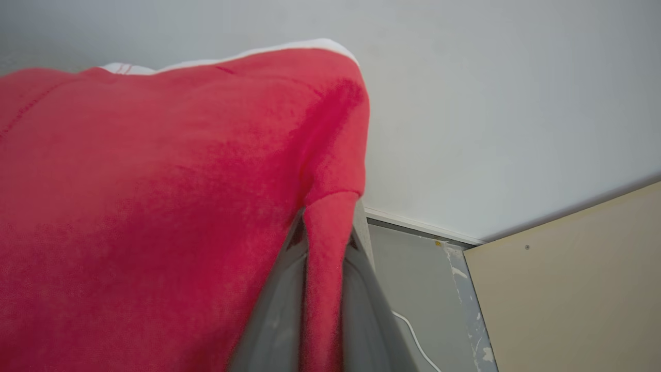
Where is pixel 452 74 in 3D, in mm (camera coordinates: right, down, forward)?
(168, -180, 345)

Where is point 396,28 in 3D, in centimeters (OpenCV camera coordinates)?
(7.9, -21.0, 29.7)

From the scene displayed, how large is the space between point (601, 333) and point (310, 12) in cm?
86.3

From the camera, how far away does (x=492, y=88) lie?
1.194 feet

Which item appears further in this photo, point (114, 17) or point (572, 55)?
point (572, 55)

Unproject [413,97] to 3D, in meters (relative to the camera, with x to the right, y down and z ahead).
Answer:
(0.123, -0.159, 0.373)

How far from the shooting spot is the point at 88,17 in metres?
0.273

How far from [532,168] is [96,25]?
0.756m

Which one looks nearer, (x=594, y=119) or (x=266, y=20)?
(x=266, y=20)

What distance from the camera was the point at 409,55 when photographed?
12.74 inches

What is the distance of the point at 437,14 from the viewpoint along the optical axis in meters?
0.285

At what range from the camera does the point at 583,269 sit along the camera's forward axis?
0.618 metres

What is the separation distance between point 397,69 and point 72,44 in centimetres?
41.5

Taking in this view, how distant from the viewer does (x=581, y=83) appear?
14.15 inches

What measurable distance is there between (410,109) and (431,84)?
4.6 cm

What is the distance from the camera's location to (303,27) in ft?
0.961

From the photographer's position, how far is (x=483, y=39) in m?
0.308

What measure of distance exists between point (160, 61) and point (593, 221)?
38.29 inches

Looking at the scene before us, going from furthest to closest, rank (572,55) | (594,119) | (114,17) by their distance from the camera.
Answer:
(594,119) → (572,55) → (114,17)

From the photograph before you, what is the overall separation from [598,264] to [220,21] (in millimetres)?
915

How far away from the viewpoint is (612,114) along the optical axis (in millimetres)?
404

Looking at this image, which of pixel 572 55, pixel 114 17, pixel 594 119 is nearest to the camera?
pixel 114 17
